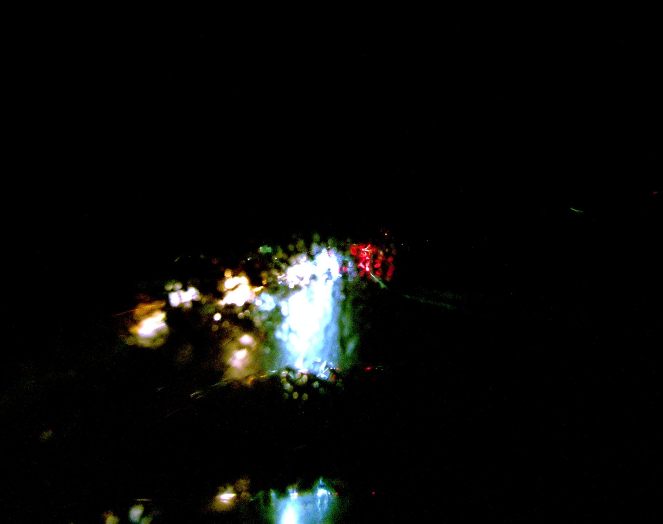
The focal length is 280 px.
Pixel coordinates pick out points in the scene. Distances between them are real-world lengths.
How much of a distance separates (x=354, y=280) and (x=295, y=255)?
11.8 ft

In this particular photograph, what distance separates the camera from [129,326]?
350 cm

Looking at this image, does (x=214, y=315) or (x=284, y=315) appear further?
(x=284, y=315)

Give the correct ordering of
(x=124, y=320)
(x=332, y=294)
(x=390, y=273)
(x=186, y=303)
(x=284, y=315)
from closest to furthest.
(x=124, y=320) → (x=186, y=303) → (x=284, y=315) → (x=332, y=294) → (x=390, y=273)

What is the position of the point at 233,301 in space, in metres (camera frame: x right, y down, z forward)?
(-2.31, 0.90, 6.87)

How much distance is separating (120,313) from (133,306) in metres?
0.24

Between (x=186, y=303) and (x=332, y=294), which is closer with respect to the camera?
(x=186, y=303)

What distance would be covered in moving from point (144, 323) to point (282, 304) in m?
5.90

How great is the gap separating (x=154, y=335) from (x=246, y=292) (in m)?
3.14

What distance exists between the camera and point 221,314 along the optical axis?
21.7 ft

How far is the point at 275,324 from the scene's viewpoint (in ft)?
22.2

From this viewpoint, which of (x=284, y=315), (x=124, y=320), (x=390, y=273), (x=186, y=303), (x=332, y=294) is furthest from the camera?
(x=390, y=273)

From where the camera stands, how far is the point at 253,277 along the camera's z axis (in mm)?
8235

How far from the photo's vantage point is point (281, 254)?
47.8ft

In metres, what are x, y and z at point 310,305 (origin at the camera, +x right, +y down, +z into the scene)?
(-0.67, 1.35, 8.96)

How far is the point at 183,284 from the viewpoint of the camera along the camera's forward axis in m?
6.48

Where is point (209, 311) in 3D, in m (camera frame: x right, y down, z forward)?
(-2.73, 1.09, 6.57)

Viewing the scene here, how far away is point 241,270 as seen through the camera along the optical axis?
9313 mm

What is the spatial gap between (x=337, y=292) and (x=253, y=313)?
5.97 m

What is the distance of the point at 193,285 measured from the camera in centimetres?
687

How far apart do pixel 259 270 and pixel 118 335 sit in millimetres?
5753

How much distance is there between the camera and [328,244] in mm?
13038
